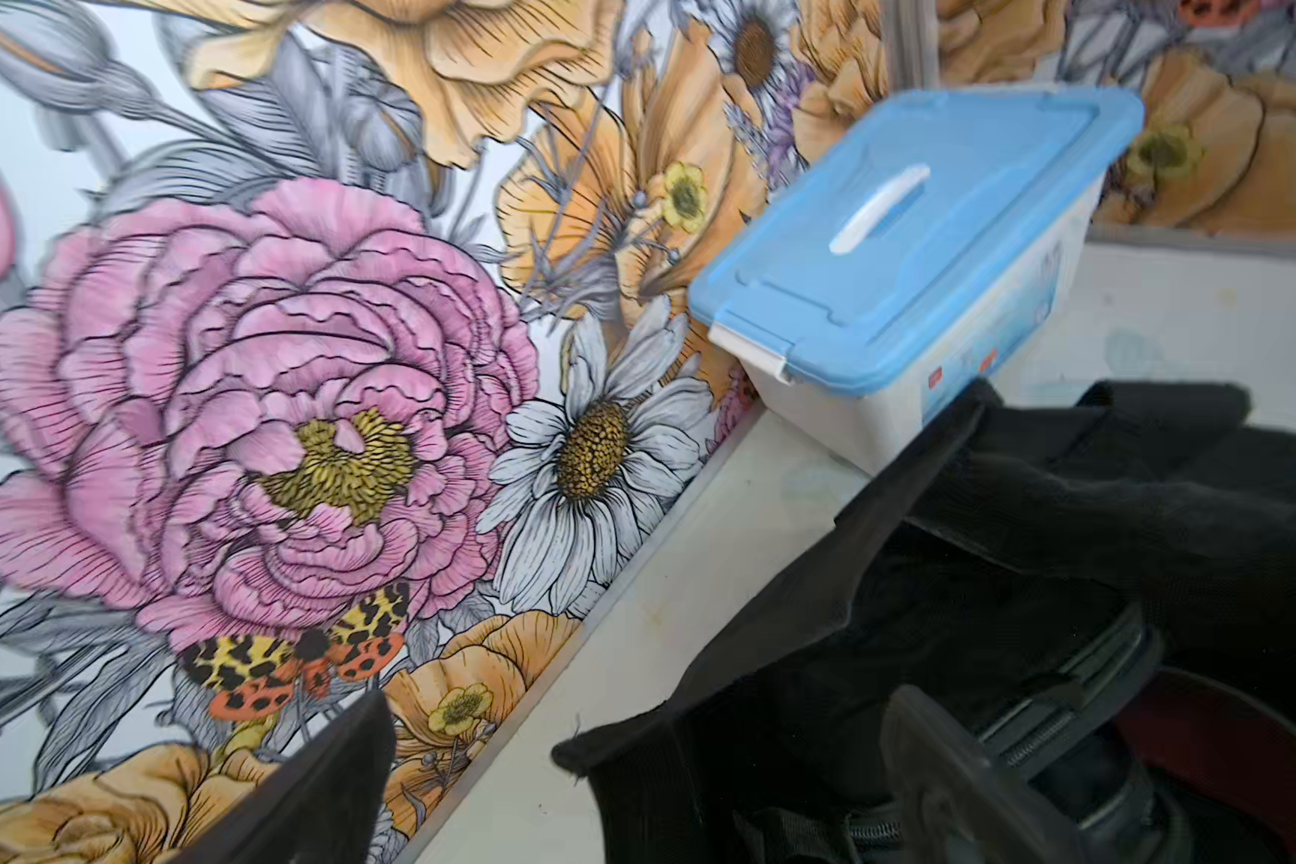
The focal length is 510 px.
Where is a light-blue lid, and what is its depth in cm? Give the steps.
Position in the image: (998, 157)
Edges: (770, 352), (1047, 87)
Size in pixels = sqrt((1047 - 770)**2 + (352 - 87)**2) = 383 px
Real size ~ 33.2 cm
Depth = focal length * real size / size in pixels = 510 * 33.2 / 383 = 44.2 cm
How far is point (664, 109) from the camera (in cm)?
45.6
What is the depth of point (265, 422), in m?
0.35
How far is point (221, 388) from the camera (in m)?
0.33
